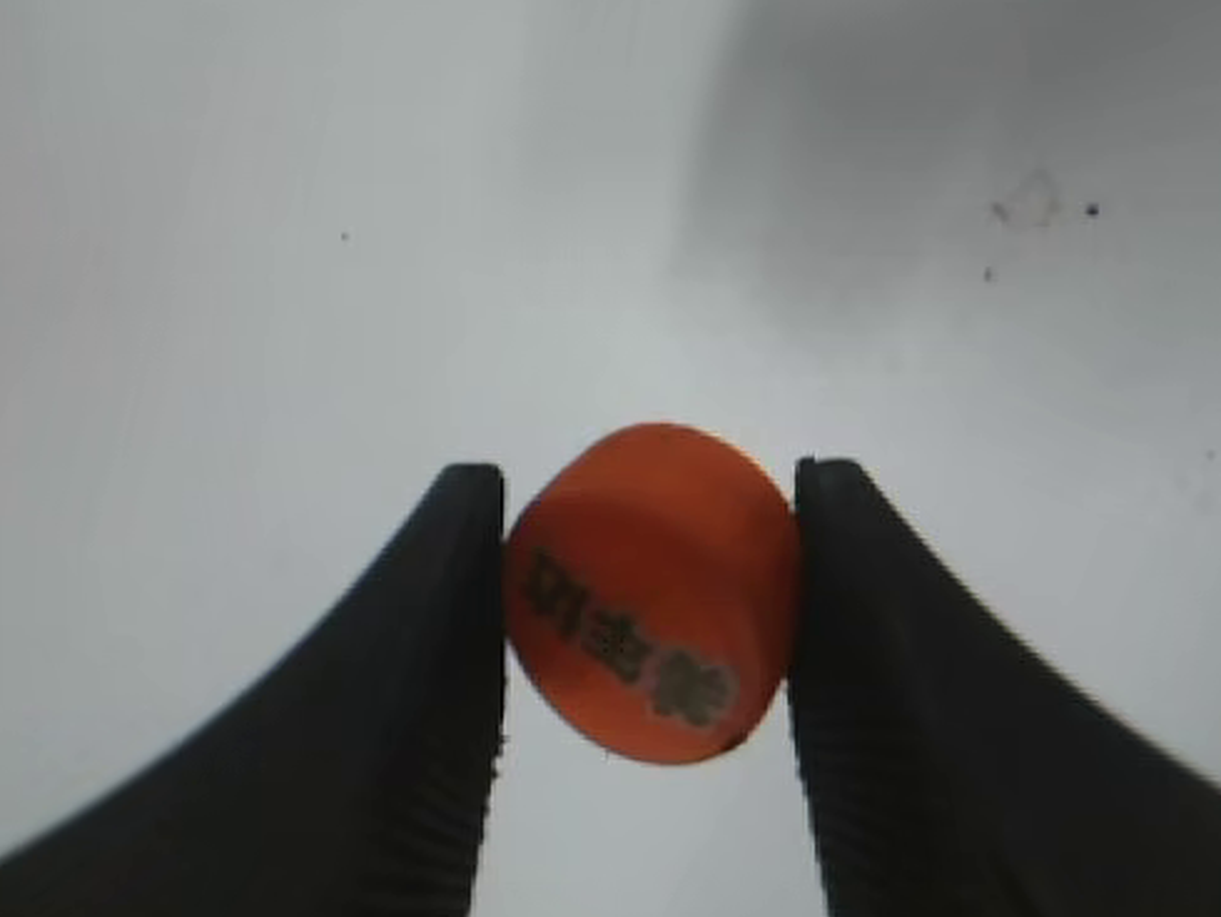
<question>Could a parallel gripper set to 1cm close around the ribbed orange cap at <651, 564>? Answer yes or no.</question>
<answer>no</answer>
